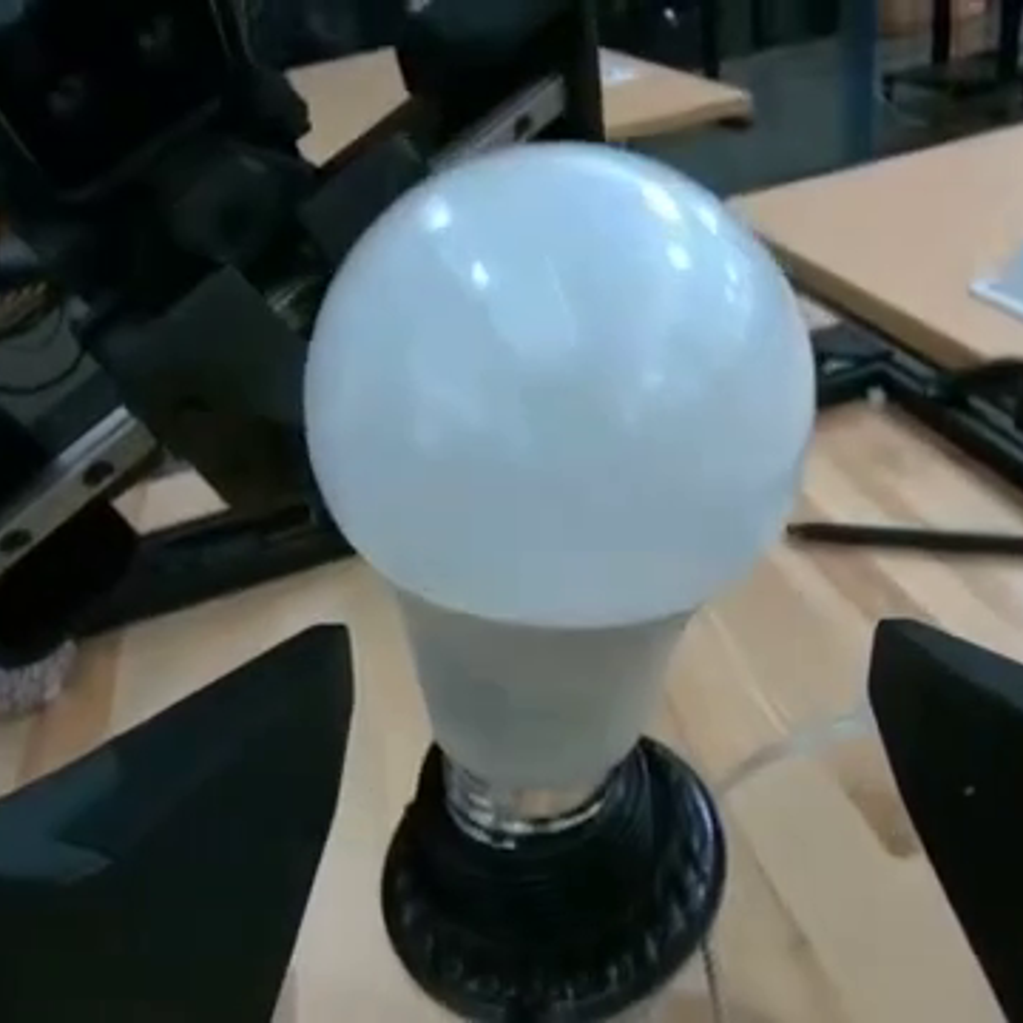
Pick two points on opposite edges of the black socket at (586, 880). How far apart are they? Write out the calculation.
Real size: about 5.1 cm
Edges: (382, 880), (723, 880)
Size in pixels = 723 - 382 = 341 px
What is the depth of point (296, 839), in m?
0.087
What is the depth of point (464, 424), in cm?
9.0
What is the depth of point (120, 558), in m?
0.203
